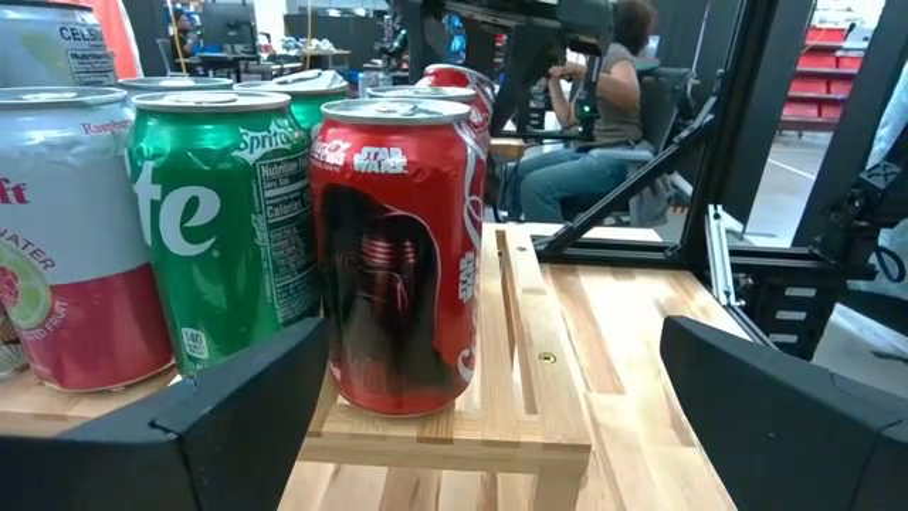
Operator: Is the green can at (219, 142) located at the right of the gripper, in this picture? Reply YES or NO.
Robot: NO
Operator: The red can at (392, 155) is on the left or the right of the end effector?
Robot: left
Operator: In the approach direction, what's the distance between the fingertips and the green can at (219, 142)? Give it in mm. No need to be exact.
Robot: 57 mm
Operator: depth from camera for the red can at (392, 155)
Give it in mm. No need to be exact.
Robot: 142 mm
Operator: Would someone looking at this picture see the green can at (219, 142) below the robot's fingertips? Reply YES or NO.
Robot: NO
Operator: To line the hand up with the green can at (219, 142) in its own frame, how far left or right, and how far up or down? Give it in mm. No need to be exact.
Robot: left: 89 mm, up: 40 mm
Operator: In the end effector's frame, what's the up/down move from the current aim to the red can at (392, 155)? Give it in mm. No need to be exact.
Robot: up: 37 mm
